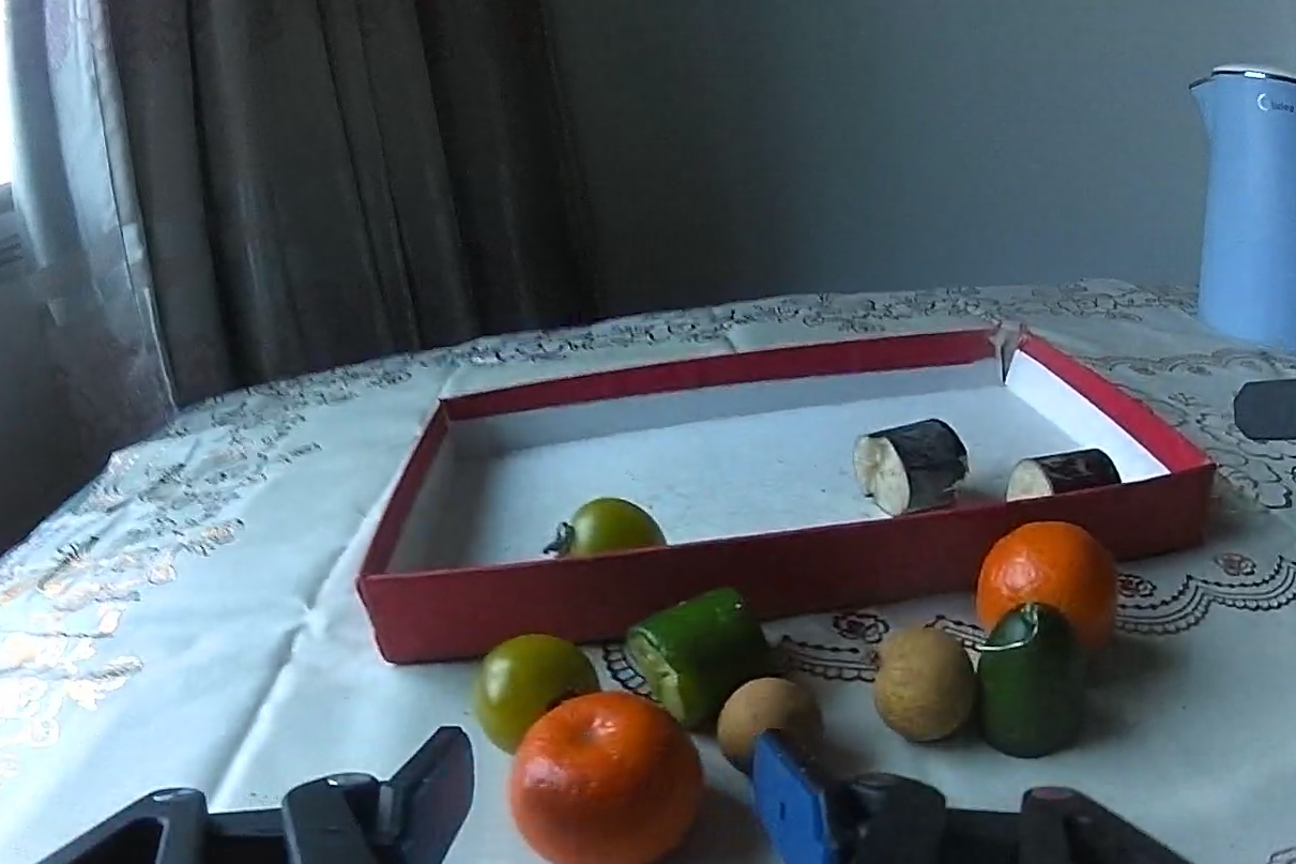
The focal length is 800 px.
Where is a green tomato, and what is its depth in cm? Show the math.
Location: (527, 675)
Opposite edges: (477, 719), (576, 647)
Span in the image = √((576 - 477)² + (719 - 647)²) = 122 px
Real span ≈ 3.2 cm
Distance = focal length · real span / span in the image = 800 · 3.2 / 122 = 21.0 cm
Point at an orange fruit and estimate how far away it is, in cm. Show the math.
Location: (604, 786)
Opposite edges: (523, 837), (686, 732)
Span in the image = √((686 - 523)² + (837 - 732)²) = 194 px
Real span ≈ 4.3 cm
Distance = focal length · real span / span in the image = 800 · 4.3 / 194 = 17.7 cm
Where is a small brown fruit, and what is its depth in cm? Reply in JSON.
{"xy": [925, 684], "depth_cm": 18.7}
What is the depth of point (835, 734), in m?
0.206
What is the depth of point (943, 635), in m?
0.195
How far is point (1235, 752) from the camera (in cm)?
16.4
